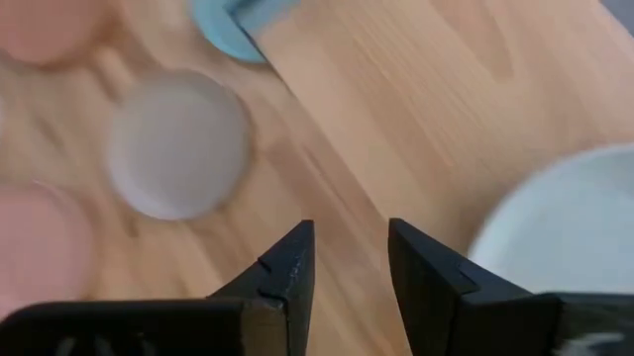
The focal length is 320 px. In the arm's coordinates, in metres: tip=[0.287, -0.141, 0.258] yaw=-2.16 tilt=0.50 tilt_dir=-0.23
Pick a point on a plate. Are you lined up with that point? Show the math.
Plate: pixel (565, 227)
Spot straight below the gripper: (376, 219)
Error right in the image: about 0.123 m
Error up in the image: about -0.002 m
Image right, in the arm's axes = (cos(yaw), sin(yaw)) = (cos(-2.16), sin(-2.16)) = (-0.556, -0.831)
Image up, in the arm's axes = (-sin(yaw), cos(yaw)) = (0.831, -0.556)
Move = error right * image right + error up * image up = 0.123 * (-0.556, -0.831) + (-0.002) * (0.831, -0.556) = (-0.070, -0.101) m
New position = tip + move = (0.287, -0.141) + (-0.070, -0.101) = (0.217, -0.242) m
Length of the move = sqrt((-0.070)^2 + (-0.101)^2) = 0.123 m
Lined up (within 0.02 m)? 0.123 >= 0.02, so no
